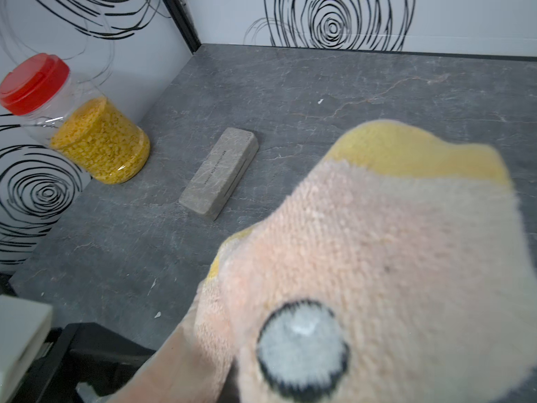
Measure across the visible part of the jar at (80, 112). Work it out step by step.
Actual size ≈ 12.5 cm
Edges: (53, 149), (98, 89)
Size in the image = √((98 − 53)² + (149 − 89)²) = 75 px
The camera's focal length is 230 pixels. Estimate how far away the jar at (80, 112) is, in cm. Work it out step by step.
Distance from the camera = focal length × actual size ÷ size in the image = 230 × 12.5 ÷ 75 = 38.3 cm
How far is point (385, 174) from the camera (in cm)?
6.5
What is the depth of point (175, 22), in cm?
65.5
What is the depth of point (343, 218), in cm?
6.0
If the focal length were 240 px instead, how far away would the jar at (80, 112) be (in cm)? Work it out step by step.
Distance from the camera = focal length × actual size ÷ size in the image = 240 × 12.5 ÷ 75 = 40.0 cm
